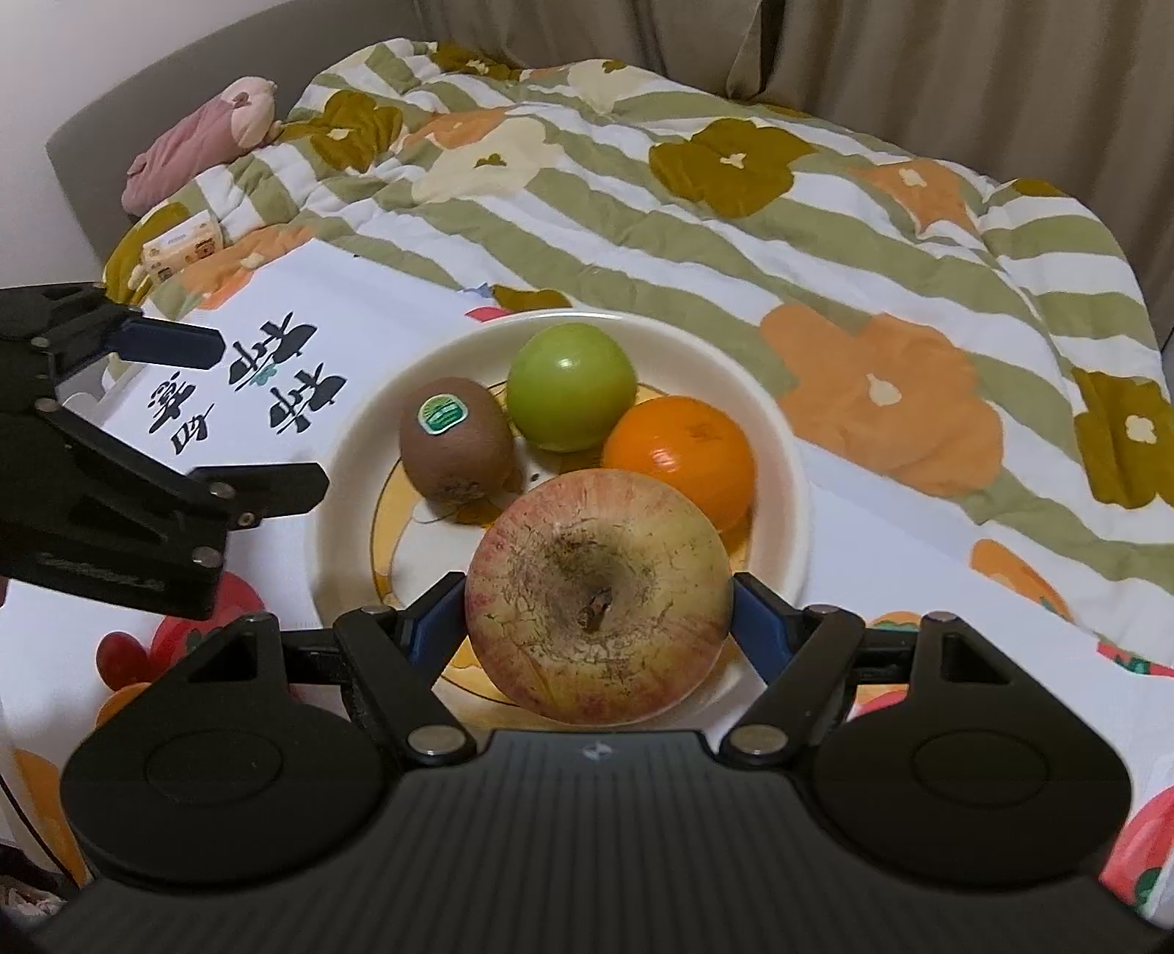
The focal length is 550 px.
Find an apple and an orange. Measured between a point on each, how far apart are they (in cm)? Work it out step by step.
Apple: at (596, 591), depth ≈ 11.5 cm
Orange: at (682, 442), depth ≈ 19.6 cm
Gap across the image ≈ 4.6 cm
Depth gap = 19.6 - 11.5 = 8.1 cm
Distance = sqrt(gap across the image^2 + depth gap^2) = sqrt(4.6^2 + 8.1^2) = 9.3 cm
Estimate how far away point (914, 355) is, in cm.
50.7
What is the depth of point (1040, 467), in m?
0.409
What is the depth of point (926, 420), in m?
0.457
